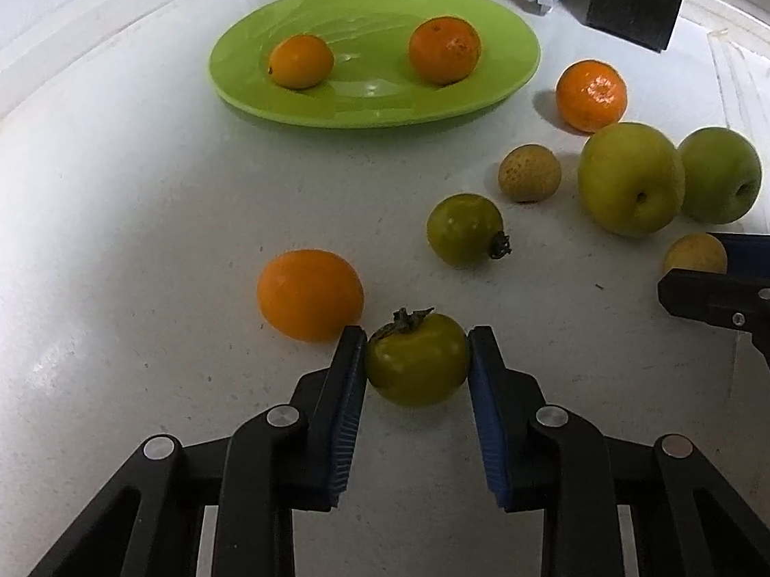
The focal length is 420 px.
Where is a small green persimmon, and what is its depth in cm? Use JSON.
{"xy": [416, 359], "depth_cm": 10.3}
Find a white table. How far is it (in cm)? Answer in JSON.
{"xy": [114, 246], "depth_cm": 16.4}
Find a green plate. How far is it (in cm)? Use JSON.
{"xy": [374, 58], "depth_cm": 26.0}
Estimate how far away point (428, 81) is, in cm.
23.3
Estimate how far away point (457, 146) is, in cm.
21.0
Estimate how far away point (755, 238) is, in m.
0.131
